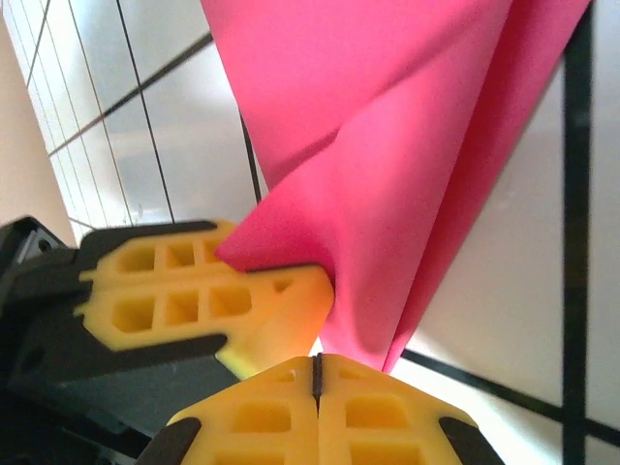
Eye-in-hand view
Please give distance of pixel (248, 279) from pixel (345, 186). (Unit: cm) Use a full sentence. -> distance from pixel (248, 279) to pixel (345, 186) is roughly 3.6 cm
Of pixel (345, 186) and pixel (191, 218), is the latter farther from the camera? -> yes
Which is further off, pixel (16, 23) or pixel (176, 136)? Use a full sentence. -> Between pixel (16, 23) and pixel (176, 136), the one lying at greater depth is pixel (16, 23).
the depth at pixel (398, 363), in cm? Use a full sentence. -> In camera coordinates, pixel (398, 363) has a depth of 10.7 cm.
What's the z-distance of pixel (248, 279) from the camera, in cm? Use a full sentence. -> Pixel (248, 279) lies at roughly 10.3 cm from the camera.
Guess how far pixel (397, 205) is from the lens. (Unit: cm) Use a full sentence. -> The photo places pixel (397, 205) at a depth of 8.4 cm.
